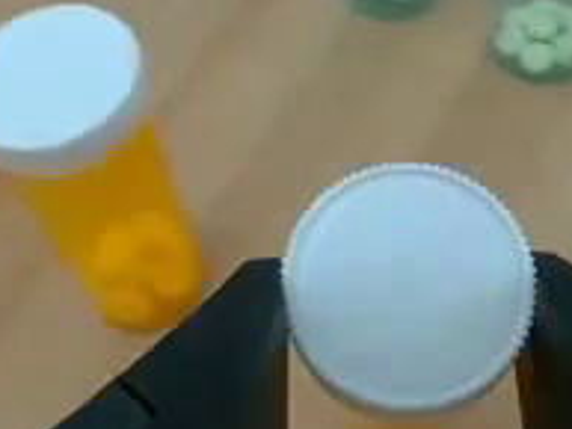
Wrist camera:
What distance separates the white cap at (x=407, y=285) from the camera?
Around 10.0 centimeters.
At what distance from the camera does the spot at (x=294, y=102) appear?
Around 20.3 centimeters.
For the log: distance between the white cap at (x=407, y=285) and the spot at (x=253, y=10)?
Around 13.2 centimeters.
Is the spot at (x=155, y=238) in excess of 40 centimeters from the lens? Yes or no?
No.
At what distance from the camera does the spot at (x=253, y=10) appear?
Around 21.9 centimeters.
